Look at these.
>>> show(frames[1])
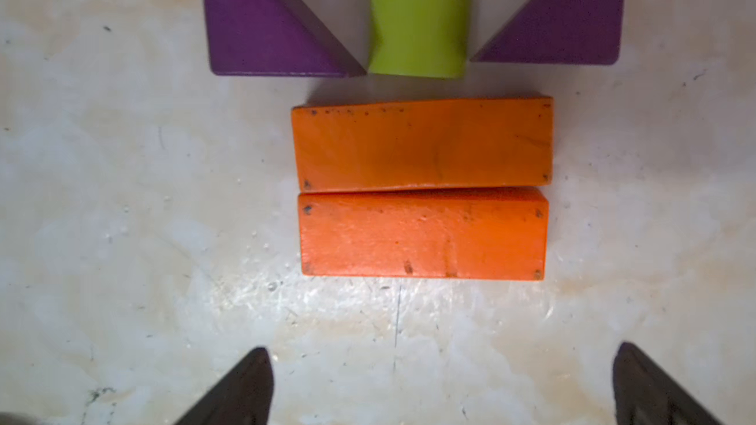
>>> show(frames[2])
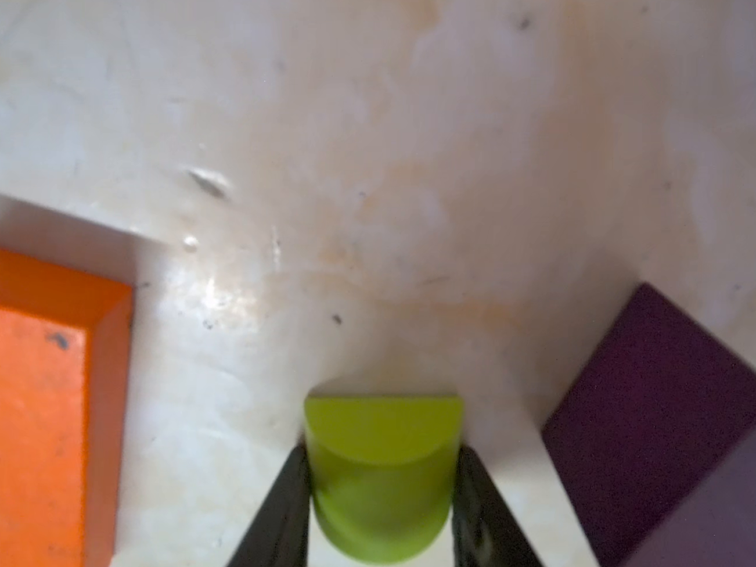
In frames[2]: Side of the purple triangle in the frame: right.
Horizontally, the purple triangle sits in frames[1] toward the right.
